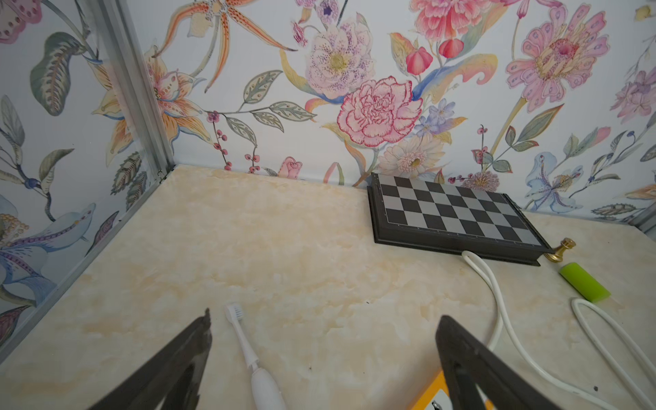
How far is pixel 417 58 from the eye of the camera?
0.39 m

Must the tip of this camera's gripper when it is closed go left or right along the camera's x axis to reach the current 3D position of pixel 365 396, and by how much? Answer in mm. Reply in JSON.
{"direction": "right", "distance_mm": 44}

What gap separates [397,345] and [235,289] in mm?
222

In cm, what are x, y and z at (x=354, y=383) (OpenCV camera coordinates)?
(3.3, 19.1, 25.5)

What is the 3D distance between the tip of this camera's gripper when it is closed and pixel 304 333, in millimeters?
217

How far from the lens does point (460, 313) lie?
0.34 m

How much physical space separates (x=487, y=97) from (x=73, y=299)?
0.69 metres

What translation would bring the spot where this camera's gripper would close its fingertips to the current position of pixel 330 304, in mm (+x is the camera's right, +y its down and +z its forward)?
(8, 84, 221)

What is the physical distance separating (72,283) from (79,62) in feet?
0.95

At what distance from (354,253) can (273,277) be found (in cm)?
13.7

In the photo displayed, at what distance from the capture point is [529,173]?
1.750 ft

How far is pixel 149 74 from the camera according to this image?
1.372ft

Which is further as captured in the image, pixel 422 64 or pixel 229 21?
pixel 422 64

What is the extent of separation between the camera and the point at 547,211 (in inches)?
23.72

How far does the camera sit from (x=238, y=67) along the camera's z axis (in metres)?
0.41

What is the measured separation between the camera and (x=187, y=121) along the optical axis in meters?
0.47

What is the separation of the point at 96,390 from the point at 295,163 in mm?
417

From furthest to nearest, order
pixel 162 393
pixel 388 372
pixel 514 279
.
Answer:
1. pixel 514 279
2. pixel 388 372
3. pixel 162 393

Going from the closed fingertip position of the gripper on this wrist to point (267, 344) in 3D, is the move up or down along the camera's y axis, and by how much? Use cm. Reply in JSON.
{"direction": "down", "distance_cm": 10.9}

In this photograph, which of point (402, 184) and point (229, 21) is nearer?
point (229, 21)

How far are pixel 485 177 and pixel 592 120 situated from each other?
0.20m

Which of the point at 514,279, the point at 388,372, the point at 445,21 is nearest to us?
the point at 388,372

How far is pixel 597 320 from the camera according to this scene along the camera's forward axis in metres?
0.36

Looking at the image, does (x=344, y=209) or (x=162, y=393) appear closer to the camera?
(x=162, y=393)

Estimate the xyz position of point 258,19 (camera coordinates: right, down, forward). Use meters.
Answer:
(-0.105, -0.269, 0.366)

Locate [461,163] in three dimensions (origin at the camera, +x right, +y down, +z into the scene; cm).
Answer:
(30.6, -7.6, 51.6)

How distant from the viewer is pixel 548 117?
1.486ft
